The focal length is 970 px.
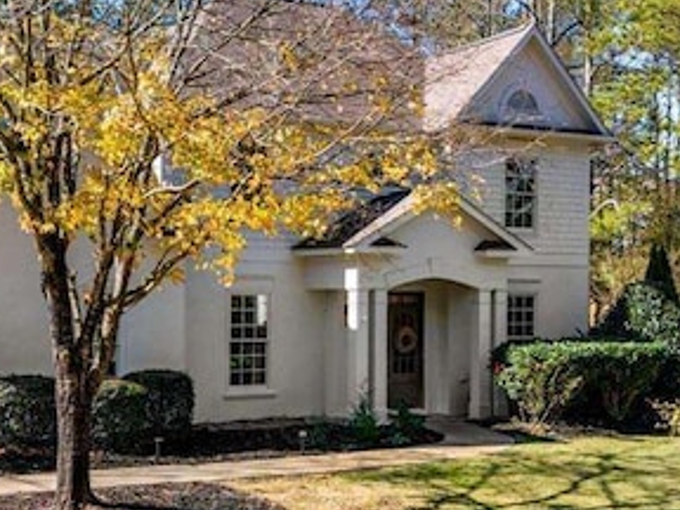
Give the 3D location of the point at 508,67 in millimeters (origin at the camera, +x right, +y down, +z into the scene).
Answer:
(3308, -3719, 20111)

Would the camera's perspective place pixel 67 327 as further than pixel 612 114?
No

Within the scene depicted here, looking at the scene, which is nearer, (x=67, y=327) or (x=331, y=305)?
(x=67, y=327)

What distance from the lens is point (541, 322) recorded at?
20.7m

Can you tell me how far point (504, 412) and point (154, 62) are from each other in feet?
40.6

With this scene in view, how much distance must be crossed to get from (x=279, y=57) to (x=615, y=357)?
1082cm

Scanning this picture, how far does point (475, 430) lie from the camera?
17.3m

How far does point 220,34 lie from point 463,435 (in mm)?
9380

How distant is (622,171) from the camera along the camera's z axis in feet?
106

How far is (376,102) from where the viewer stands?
32.7 ft

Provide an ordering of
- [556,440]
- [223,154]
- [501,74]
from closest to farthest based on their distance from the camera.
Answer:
[223,154], [556,440], [501,74]

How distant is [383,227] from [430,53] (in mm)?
3250

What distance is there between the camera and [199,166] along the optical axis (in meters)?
8.52

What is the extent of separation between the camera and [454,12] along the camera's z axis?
20.7 metres

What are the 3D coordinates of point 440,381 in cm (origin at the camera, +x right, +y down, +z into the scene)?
(193, 248, 1916)

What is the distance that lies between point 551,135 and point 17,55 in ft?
44.6

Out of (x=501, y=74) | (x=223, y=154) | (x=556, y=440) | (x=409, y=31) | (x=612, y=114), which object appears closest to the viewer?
(x=223, y=154)

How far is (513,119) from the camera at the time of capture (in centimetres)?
2027

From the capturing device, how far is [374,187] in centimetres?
968

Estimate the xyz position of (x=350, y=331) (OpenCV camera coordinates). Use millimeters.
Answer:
(167, 1368, 17240)

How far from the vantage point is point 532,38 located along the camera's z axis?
2008 cm

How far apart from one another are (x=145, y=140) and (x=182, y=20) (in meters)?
1.31

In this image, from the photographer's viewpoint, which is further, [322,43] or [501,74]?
[501,74]
